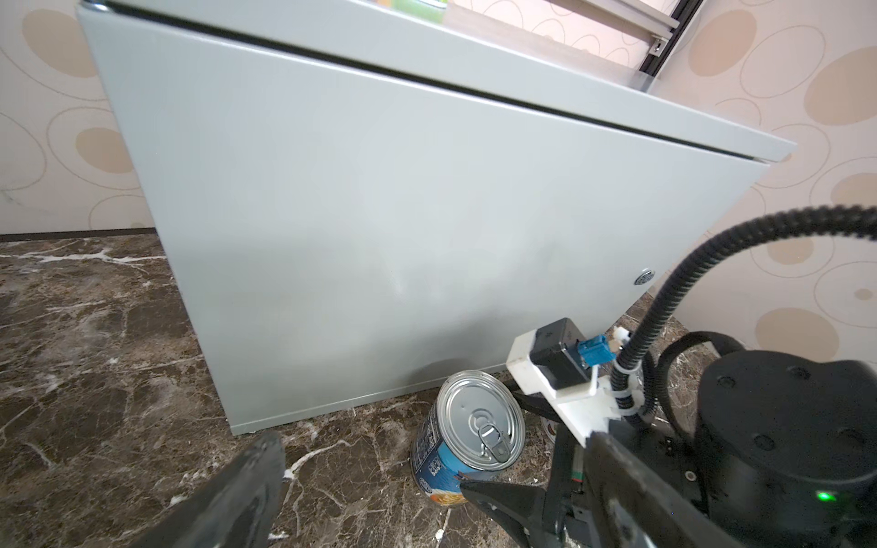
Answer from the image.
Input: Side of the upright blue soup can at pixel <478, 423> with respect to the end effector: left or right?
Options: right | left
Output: right
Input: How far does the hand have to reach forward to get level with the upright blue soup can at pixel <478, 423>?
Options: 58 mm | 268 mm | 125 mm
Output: 125 mm
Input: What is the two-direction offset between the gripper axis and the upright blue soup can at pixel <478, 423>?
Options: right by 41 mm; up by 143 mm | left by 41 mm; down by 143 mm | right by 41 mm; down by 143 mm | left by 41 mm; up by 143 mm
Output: right by 41 mm; down by 143 mm
